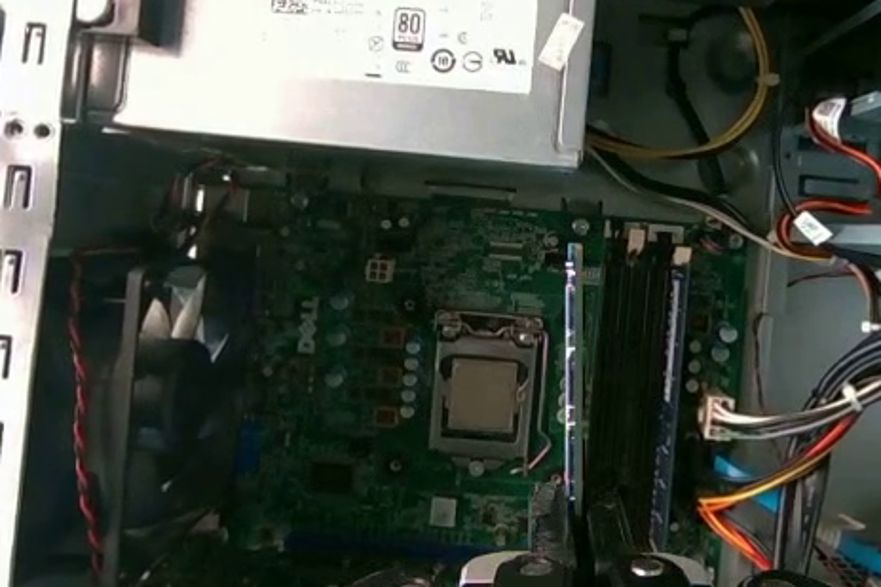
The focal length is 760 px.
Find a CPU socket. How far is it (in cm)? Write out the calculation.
Location: (490, 358)
Edges: (485, 460), (492, 316)
Apparent size = √((492 − 485)² + (460 − 316)²) = 144 px
True size ≈ 6.6 cm
Distance = focal length × true size ÷ apparent size = 760 × 6.6 ÷ 144 = 34.8 cm
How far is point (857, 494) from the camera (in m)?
0.370
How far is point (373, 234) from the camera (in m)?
0.350
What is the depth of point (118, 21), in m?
0.199
